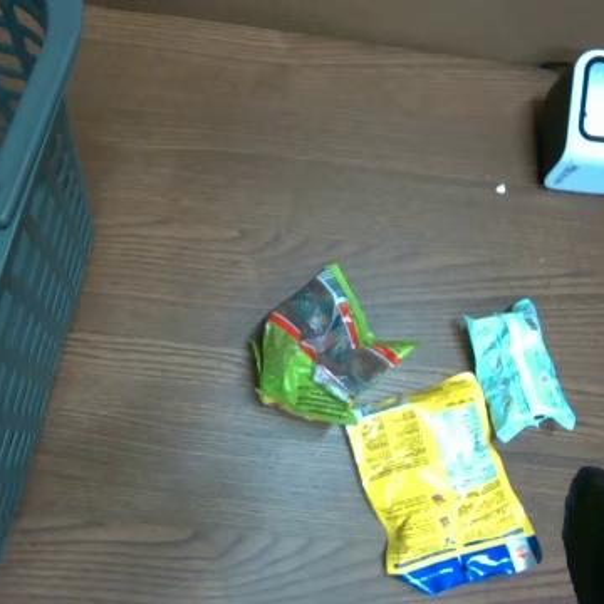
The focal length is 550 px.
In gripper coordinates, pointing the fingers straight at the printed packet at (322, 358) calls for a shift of 4 cm right and 18 cm down.
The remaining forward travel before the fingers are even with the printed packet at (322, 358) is 33 cm.
